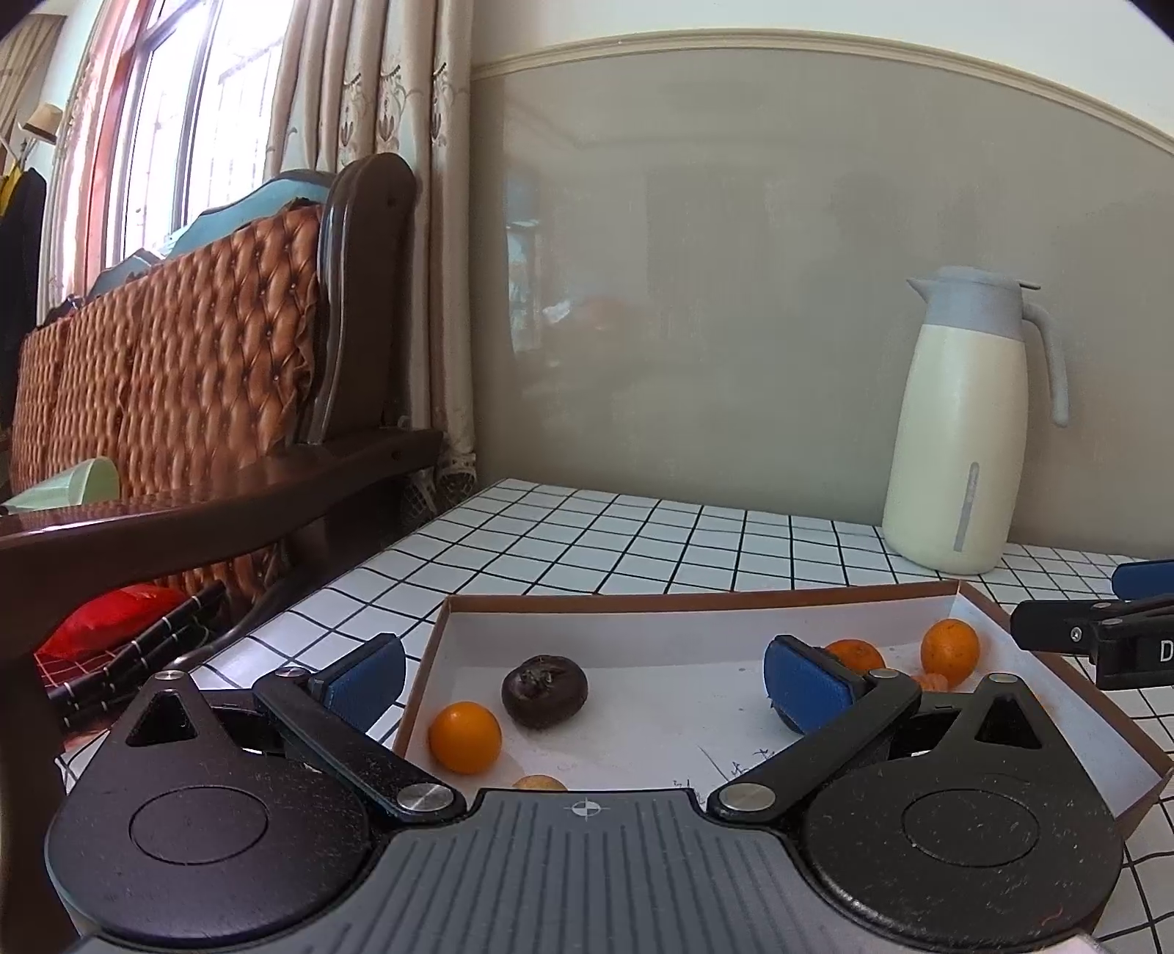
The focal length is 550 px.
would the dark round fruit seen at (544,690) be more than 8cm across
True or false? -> false
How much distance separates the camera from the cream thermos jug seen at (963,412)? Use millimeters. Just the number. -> 379
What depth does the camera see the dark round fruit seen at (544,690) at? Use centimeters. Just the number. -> 24.9
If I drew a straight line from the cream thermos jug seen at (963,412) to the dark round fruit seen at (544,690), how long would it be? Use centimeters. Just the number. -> 39.7
